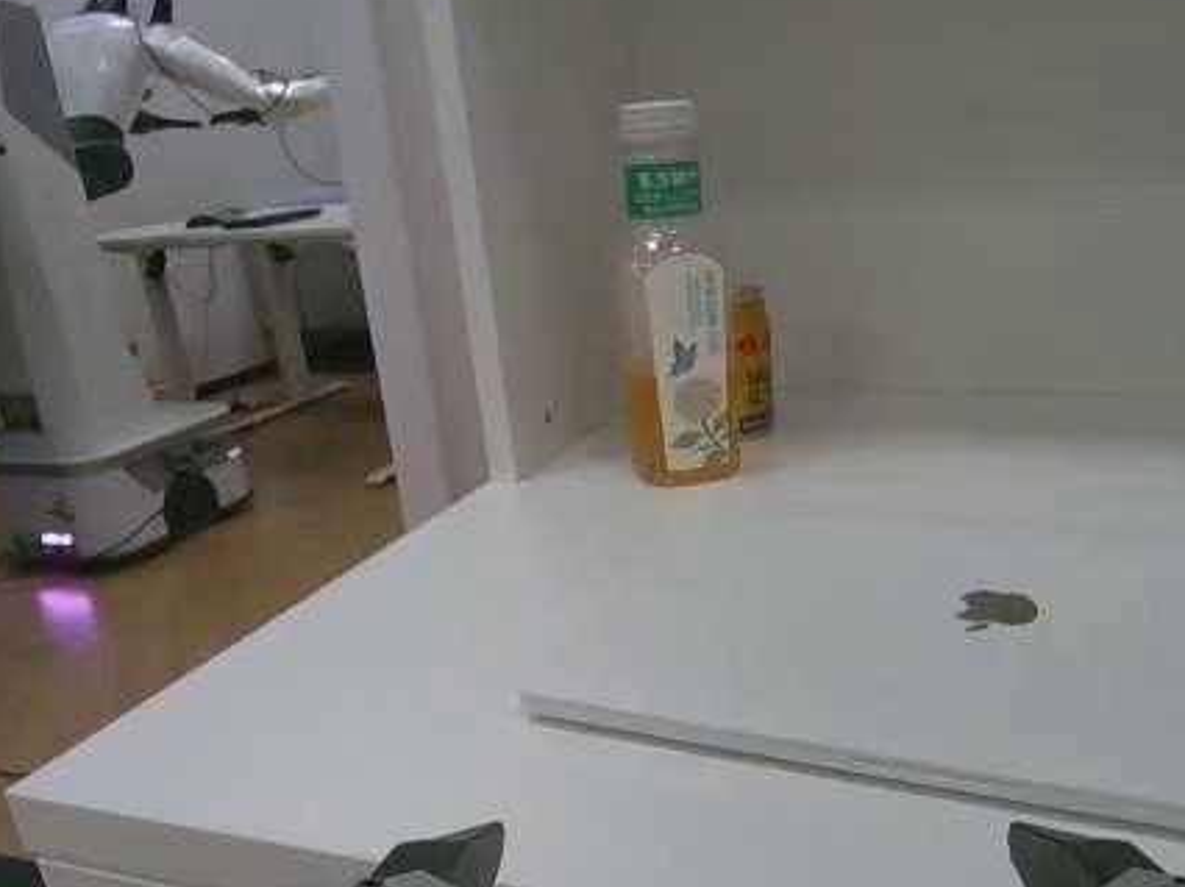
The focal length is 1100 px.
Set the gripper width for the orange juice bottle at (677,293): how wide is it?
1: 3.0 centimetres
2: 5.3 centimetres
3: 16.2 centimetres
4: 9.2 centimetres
2: 5.3 centimetres

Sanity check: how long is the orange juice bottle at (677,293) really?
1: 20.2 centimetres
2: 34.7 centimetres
1: 20.2 centimetres

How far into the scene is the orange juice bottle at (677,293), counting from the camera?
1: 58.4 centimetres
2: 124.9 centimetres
1: 58.4 centimetres

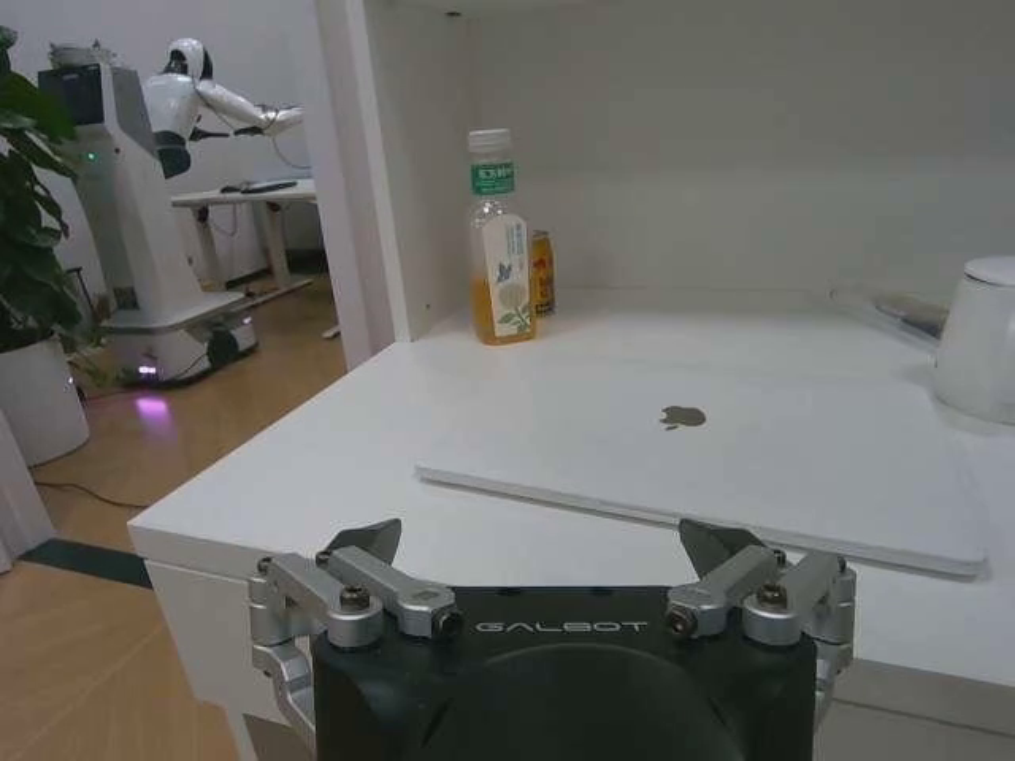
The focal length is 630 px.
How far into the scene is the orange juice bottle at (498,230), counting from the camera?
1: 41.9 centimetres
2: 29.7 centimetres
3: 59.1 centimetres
3: 59.1 centimetres

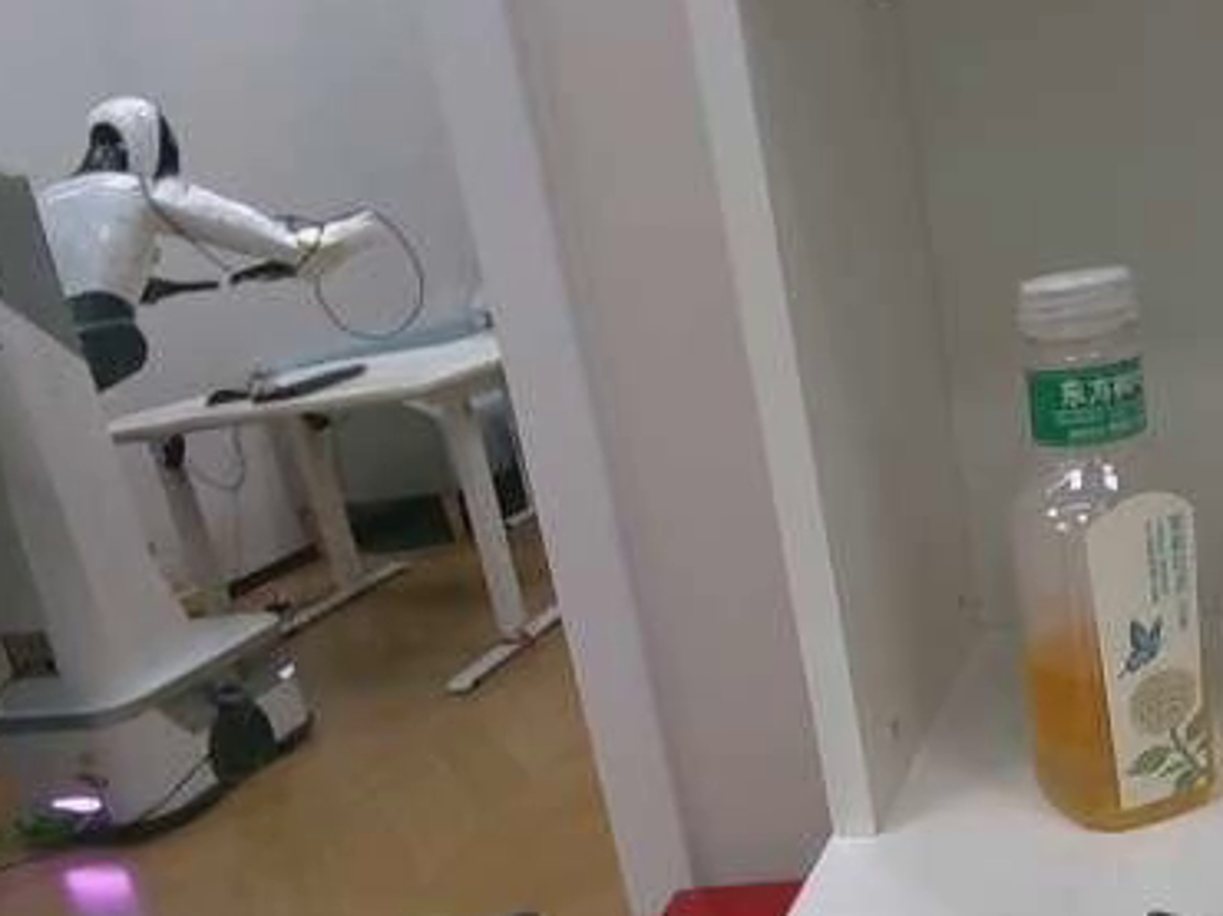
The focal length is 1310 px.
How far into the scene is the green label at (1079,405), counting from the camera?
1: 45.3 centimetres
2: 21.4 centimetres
1: 45.3 centimetres

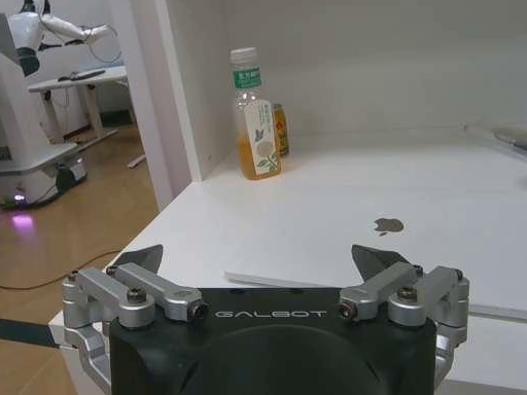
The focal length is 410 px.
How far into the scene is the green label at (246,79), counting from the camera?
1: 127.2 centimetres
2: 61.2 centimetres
2: 61.2 centimetres

